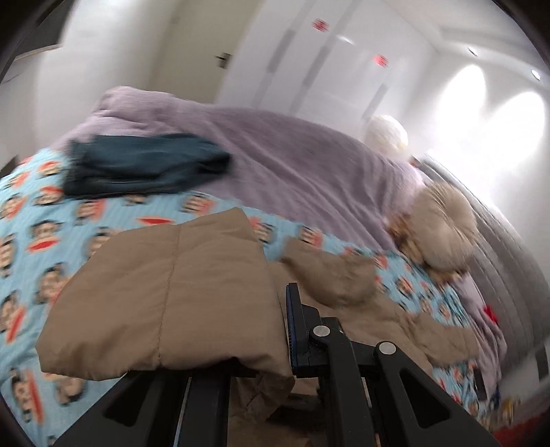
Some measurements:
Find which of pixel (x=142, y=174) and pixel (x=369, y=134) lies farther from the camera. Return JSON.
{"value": "pixel (x=369, y=134)"}
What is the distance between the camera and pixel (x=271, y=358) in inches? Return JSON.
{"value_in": 2.5}
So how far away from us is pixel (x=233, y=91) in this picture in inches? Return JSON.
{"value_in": 64.5}
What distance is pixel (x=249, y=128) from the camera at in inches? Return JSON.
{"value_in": 28.6}
